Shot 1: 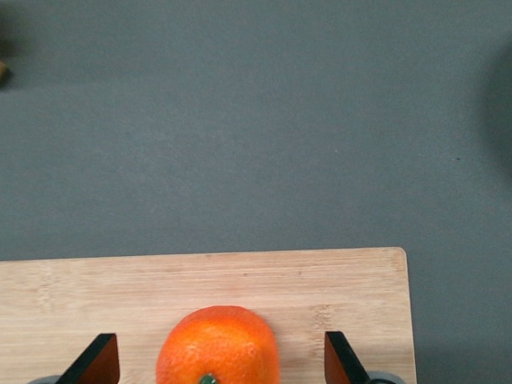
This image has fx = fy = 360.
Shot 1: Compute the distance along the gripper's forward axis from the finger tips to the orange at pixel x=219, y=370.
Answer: 0.7 centimetres
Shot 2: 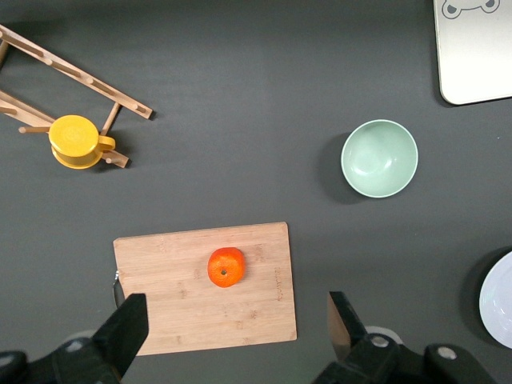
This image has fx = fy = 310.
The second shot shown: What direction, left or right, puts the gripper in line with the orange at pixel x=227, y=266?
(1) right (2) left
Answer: (2) left
